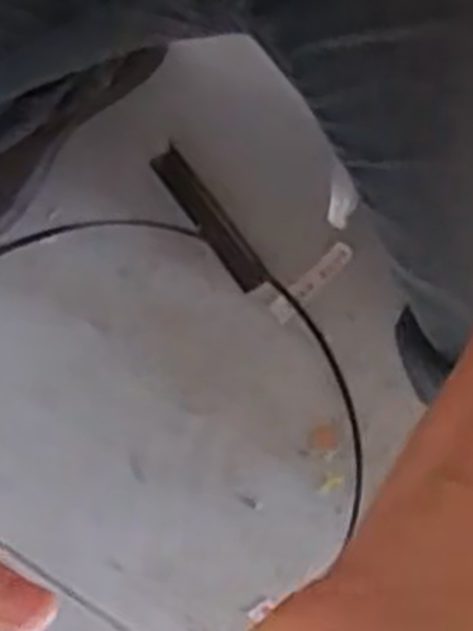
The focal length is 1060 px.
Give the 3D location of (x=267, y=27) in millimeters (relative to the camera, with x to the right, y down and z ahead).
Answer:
(15, -139, 507)

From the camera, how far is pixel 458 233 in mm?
375

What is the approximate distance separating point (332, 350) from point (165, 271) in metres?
0.126

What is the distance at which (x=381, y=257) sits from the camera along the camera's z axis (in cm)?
73.1

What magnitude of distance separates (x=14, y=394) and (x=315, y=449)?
0.200m

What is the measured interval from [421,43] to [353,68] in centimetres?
4.5

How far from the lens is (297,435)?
2.285 feet

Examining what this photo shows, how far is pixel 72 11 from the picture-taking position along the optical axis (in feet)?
1.608

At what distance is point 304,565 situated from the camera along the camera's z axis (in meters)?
0.664

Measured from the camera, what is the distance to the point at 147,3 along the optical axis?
21.00 inches

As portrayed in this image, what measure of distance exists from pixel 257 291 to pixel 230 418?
89 mm

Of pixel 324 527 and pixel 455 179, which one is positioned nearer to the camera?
pixel 455 179

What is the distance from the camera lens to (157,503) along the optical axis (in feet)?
2.257

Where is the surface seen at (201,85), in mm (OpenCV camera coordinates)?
(-26, -171, 779)

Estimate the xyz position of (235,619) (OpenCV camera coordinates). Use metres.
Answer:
(-0.001, 0.181, 0.657)

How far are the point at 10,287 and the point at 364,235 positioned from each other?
245 millimetres

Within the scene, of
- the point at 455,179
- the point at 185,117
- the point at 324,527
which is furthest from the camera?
the point at 185,117

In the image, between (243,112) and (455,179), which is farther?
(243,112)

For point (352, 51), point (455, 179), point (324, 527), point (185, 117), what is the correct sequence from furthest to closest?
point (185, 117) > point (324, 527) > point (352, 51) > point (455, 179)

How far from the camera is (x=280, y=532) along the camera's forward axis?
675mm

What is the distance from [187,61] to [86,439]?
0.289m

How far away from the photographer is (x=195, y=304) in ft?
2.390

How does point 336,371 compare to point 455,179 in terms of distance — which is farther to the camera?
point 336,371
